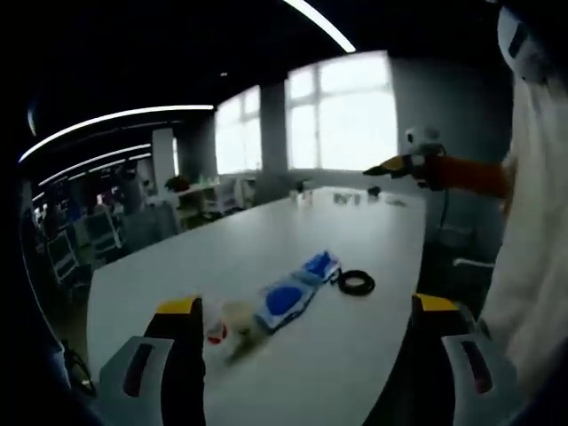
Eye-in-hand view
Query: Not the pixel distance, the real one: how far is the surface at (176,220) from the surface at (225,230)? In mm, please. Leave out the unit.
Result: 540
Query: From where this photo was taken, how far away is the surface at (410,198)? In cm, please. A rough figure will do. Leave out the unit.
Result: 155
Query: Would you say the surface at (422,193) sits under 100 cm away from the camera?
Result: Nope.
